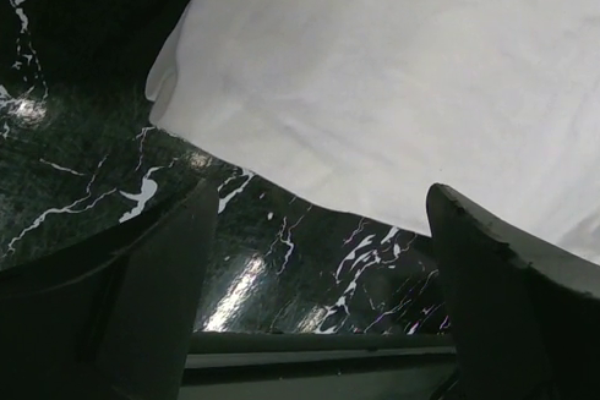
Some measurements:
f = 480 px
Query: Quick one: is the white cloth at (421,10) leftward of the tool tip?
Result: nope
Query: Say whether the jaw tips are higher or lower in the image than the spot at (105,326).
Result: higher
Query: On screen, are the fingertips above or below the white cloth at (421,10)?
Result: below
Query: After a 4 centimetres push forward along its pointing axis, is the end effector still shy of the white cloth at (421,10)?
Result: yep
